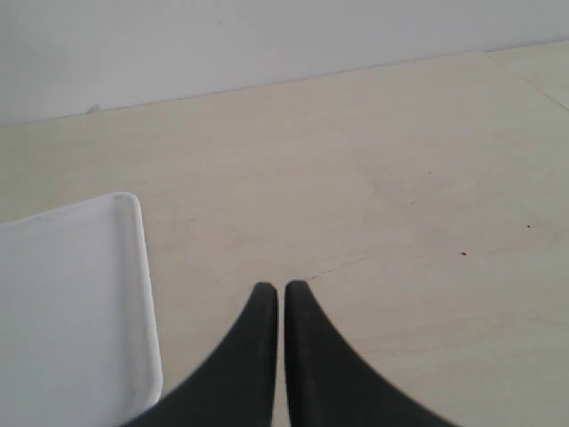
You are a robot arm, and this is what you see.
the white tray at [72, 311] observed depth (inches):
14.0
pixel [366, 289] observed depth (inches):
13.3
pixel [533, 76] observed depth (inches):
23.6
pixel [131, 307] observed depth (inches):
13.9
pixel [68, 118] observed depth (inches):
26.3
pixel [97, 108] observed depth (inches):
26.3
